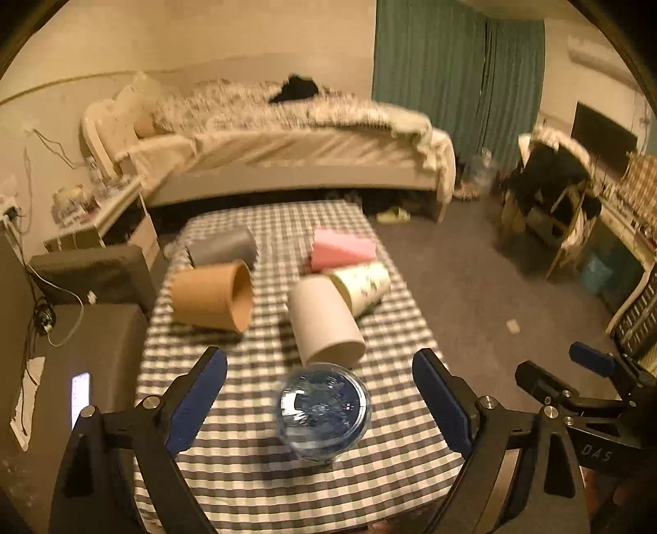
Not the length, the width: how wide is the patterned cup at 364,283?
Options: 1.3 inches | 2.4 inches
2.4 inches
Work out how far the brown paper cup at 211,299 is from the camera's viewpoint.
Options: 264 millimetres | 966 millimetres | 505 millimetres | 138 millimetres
264 millimetres
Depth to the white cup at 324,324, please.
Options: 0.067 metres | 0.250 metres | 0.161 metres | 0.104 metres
0.250 metres
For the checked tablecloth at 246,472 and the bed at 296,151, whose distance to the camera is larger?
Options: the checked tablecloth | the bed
the bed
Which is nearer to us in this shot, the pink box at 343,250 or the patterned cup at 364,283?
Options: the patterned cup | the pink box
the patterned cup
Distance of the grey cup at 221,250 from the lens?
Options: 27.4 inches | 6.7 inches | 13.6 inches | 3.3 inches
13.6 inches
